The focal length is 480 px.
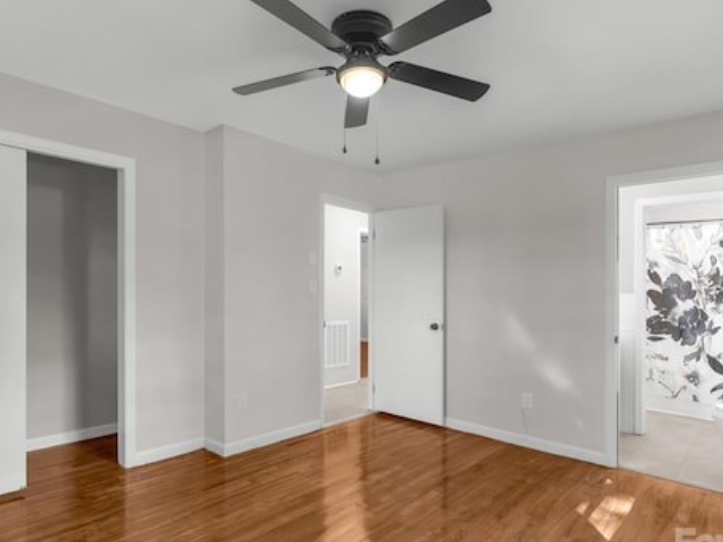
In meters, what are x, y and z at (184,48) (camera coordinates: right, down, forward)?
(-0.91, -1.14, 2.44)

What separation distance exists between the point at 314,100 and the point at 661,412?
4.62 m

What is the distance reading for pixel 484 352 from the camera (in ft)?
14.0

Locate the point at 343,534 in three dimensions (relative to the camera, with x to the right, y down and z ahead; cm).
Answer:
(-10, 138, 247)

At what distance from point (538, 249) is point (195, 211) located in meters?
2.77

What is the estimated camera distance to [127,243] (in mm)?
3273

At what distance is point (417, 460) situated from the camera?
3595 millimetres

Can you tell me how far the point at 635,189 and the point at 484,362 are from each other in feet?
7.13

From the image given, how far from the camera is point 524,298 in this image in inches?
160

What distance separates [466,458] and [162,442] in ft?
7.48

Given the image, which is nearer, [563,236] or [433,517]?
[433,517]

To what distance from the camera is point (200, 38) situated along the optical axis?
234 cm

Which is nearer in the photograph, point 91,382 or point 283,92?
point 283,92

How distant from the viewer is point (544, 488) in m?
3.15

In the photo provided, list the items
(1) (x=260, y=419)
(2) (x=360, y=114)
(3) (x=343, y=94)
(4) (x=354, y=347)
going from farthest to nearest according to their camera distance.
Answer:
1. (4) (x=354, y=347)
2. (1) (x=260, y=419)
3. (3) (x=343, y=94)
4. (2) (x=360, y=114)

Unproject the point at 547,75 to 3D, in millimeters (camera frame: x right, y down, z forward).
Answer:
(1038, -1099, 2805)

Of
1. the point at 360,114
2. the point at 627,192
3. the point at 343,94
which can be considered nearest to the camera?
the point at 360,114

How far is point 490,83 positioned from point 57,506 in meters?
3.53

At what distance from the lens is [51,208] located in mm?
3769

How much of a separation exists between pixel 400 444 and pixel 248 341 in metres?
1.51

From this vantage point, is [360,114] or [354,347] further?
[354,347]

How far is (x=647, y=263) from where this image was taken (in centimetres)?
513

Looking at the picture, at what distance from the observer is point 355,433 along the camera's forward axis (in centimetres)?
422
